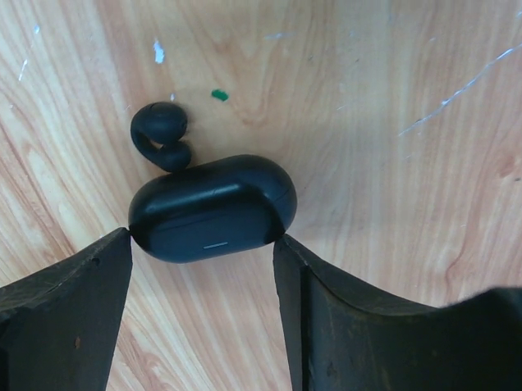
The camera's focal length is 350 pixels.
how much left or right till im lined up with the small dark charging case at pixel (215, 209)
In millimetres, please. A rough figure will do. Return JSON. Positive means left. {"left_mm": -6}
